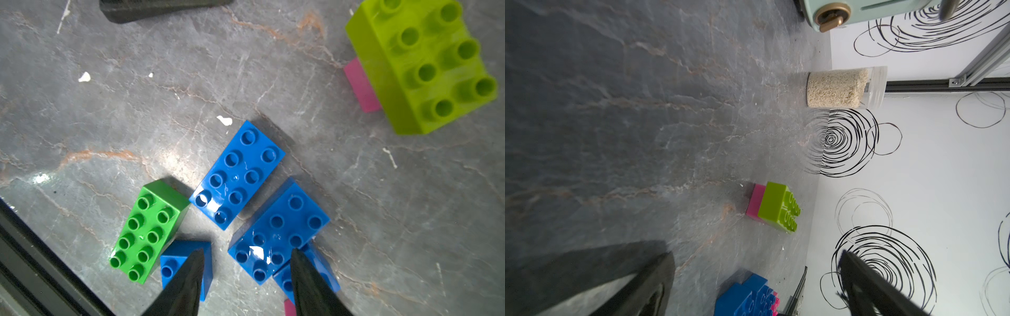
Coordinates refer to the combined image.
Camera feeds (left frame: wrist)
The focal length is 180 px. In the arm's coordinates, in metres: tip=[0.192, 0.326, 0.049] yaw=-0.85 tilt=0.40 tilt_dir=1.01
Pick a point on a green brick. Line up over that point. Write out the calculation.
Green brick: pixel (149, 233)
Where the gripper would land: (253, 240)
Gap right in the picture ≈ -0.071 m
Gap up in the picture ≈ 0.000 m
Picture right, in the arm's axes = (cos(yaw), sin(yaw)) = (cos(-0.85), sin(-0.85)) = (0.660, -0.751)
Picture up, in the arm's axes = (-sin(yaw), cos(yaw)) = (0.751, 0.660)
Move = gap right · picture right + gap up · picture up = -0.071 · (0.660, -0.751) + 0.000 · (0.751, 0.660) = (-0.047, 0.053) m
Goal = tip + move = (0.192, 0.326) + (-0.047, 0.053) = (0.145, 0.379) m
Length of the move = √((-0.047)² + 0.053²) = 0.071 m
Lined up before the move (within 0.02 m)? 0.071 ≥ 0.02, so no
